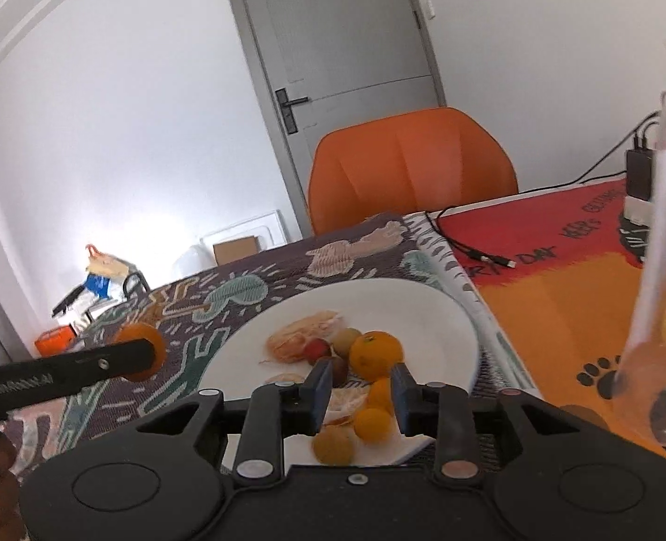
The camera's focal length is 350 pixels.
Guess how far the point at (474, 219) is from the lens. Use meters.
0.477 m.
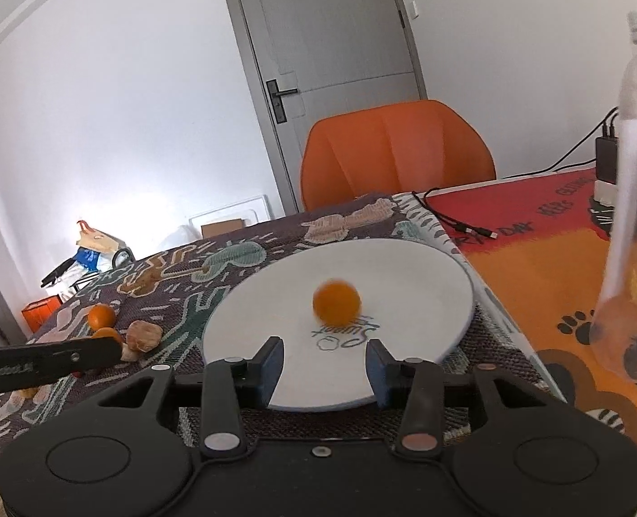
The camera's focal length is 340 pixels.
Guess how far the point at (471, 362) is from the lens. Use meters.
0.197 m.
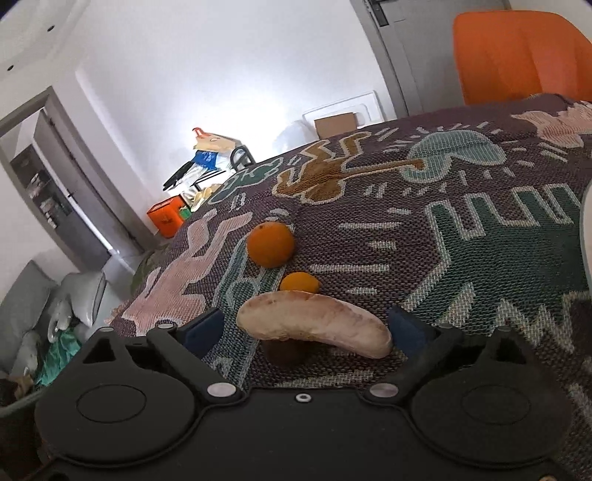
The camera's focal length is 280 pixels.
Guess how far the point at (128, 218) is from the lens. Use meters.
2.338 m.
